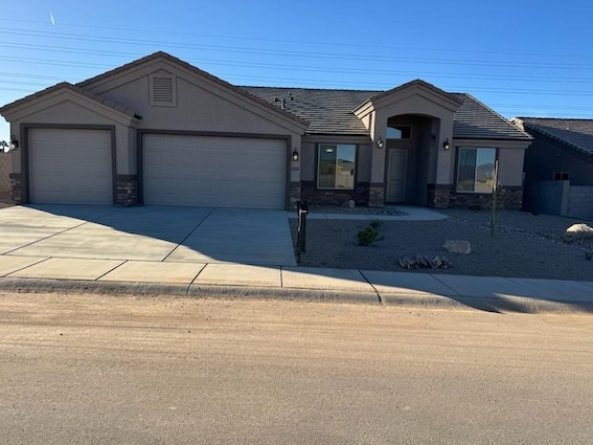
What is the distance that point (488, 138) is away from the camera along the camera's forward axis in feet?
64.7

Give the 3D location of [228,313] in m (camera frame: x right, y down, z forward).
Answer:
(-0.91, 1.22, 5.82)

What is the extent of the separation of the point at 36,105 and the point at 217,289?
12691mm

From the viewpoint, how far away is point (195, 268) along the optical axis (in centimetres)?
791

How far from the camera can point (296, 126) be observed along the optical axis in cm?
1651

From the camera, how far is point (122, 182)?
1547 centimetres

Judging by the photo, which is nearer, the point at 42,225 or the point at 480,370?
the point at 480,370

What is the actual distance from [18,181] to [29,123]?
2.12 metres

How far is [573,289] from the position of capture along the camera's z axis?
777cm

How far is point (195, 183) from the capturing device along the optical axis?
1642 centimetres

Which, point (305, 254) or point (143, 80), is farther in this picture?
point (143, 80)

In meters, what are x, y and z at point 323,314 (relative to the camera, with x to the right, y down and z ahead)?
(0.37, 1.27, 6.01)

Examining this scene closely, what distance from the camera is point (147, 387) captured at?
3689 mm

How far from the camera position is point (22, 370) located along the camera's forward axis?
3.88 m

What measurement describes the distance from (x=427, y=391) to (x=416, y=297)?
119 inches

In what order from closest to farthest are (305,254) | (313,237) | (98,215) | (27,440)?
(27,440)
(305,254)
(313,237)
(98,215)

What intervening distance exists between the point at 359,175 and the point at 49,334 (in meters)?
15.9

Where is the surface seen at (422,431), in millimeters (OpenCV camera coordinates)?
(931, 1554, 3259)

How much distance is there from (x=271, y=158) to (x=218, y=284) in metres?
10.4

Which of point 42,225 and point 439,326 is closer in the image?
point 439,326

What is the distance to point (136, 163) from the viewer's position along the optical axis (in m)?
16.0

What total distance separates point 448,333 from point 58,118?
15.1 metres

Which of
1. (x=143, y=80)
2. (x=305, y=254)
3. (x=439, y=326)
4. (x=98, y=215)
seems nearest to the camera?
(x=439, y=326)
